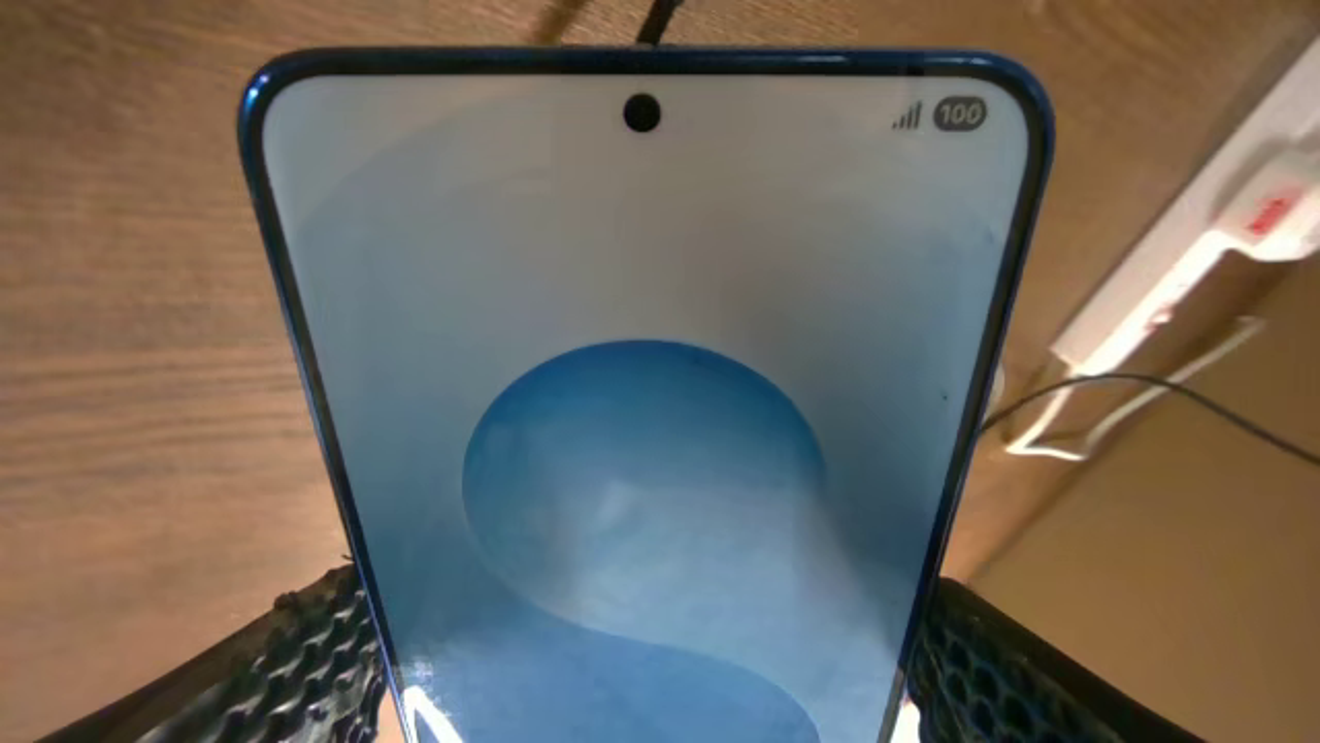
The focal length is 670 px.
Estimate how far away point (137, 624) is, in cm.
18.7
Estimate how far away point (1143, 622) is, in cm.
73.0
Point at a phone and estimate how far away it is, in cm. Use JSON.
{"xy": [648, 259], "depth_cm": 6.5}
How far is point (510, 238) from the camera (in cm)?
6.4
